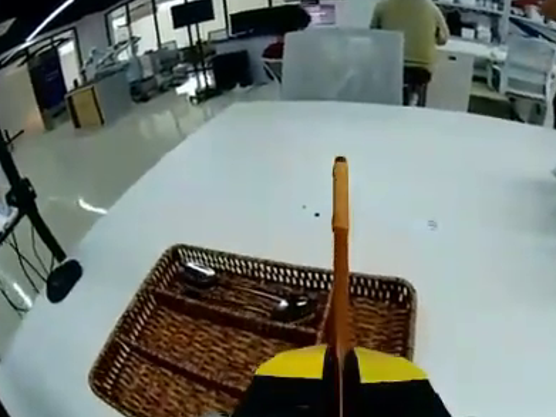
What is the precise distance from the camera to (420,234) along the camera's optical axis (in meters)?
0.455

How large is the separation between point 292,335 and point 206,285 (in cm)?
15.6

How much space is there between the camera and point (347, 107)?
948 millimetres

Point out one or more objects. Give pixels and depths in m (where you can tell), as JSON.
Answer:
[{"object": "spoons", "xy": [199, 272], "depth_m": 0.422}, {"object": "basket", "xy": [132, 315], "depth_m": 0.358}, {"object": "thin orange-handled utensil", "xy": [340, 244]}]

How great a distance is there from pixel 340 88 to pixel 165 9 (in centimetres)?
551.6

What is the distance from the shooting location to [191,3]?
3.241 meters

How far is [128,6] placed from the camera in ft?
15.074

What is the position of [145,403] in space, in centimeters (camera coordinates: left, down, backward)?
(17.7, 23.2, -28.9)

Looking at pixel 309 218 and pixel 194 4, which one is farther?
pixel 194 4

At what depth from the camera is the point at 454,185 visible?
54.3 centimetres

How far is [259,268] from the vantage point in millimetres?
399

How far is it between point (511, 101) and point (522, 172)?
2063 millimetres

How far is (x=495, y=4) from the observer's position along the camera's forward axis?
2938 mm

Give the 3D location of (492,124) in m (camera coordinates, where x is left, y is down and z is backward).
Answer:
(-0.677, -0.285, -0.764)

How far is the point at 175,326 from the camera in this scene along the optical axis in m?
0.375

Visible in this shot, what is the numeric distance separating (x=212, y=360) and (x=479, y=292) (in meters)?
0.371

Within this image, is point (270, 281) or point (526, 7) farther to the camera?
point (526, 7)

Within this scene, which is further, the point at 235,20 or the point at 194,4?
the point at 235,20
